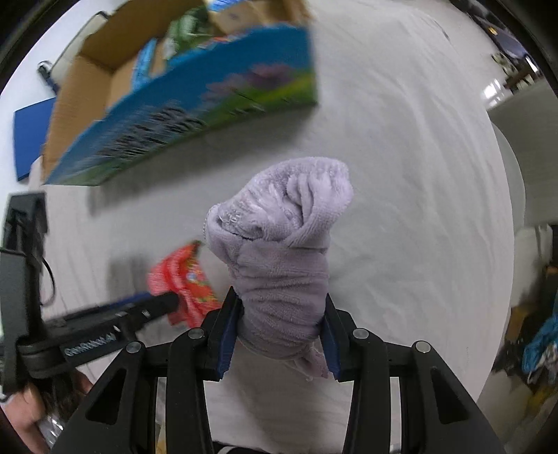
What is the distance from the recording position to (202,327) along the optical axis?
0.268ft

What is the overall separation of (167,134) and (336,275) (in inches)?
7.93

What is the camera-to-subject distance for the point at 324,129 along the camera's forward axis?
0.568ft

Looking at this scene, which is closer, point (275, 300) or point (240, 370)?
point (275, 300)

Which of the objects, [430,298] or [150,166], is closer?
[430,298]

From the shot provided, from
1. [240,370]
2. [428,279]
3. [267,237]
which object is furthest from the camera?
[240,370]

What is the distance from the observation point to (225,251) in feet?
0.30

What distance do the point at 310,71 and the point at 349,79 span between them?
7.7 centimetres

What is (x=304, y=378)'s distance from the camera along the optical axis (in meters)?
0.19

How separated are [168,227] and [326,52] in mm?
254

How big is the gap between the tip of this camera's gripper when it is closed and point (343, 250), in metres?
0.07

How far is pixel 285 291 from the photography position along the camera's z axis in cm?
8.8

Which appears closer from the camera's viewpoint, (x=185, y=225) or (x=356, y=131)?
(x=356, y=131)

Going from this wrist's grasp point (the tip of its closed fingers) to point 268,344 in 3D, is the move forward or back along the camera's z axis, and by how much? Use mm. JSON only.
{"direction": "back", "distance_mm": 36}

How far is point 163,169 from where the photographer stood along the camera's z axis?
0.21 m

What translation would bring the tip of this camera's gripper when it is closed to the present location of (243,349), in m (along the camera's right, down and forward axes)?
(-0.038, 0.082, 0.070)

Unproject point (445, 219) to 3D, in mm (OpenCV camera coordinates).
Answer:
(153, -13, 156)

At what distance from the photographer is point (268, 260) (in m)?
0.09

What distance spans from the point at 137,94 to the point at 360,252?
0.21 m

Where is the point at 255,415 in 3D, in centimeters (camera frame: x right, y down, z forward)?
(-3.0, 22.7, 19.9)

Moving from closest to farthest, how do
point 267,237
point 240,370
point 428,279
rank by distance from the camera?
point 267,237, point 428,279, point 240,370

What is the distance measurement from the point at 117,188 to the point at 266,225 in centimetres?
26.0

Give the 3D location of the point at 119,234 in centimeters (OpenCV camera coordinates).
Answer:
(-20.9, 0.0, 22.6)

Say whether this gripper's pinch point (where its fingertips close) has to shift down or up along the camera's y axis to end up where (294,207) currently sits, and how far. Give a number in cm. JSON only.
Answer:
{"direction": "up", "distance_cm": 4.7}

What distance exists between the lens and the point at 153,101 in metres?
0.11

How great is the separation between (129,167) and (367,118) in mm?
275

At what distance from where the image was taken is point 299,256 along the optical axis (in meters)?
0.09
